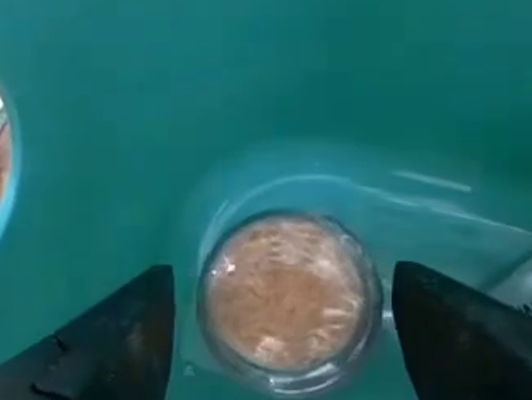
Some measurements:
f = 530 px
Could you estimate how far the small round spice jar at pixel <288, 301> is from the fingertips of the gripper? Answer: 0.005 metres, roughly.
